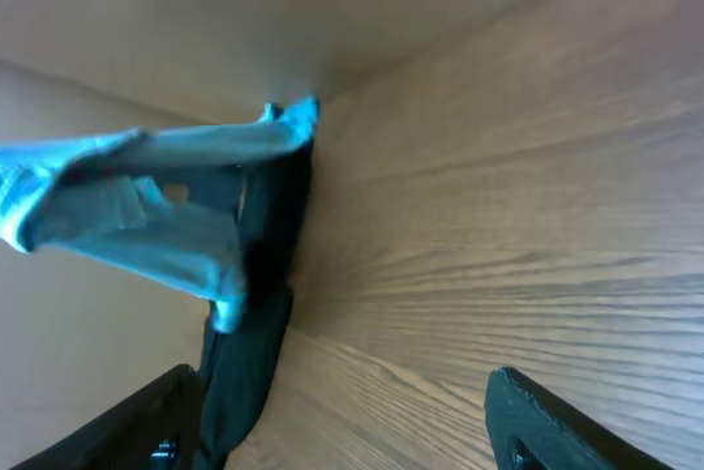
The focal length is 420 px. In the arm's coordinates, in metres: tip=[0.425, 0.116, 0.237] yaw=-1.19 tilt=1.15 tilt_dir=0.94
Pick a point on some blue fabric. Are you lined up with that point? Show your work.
Blue fabric: pixel (67, 195)
Spot straight below the gripper: (681, 419)
Gap right in the image ≈ -0.290 m
Gap up in the image ≈ 0.164 m
Image right, in the arm's axes = (cos(yaw), sin(yaw)) = (cos(-1.19), sin(-1.19)) = (0.372, -0.928)
Image up, in the arm's axes = (-sin(yaw), cos(yaw)) = (0.928, 0.372)
Move = gap right × image right + gap up × image up = -0.290 × (0.372, -0.928) + 0.164 × (0.928, 0.372) = (0.044, 0.330) m
New position = tip + move = (0.425, 0.116) + (0.044, 0.330) = (0.469, 0.446) m
Distance to move = √(0.044² + 0.330²) = 0.333 m
Lined up (within 0.02 m)? 0.333 ≥ 0.02, so no
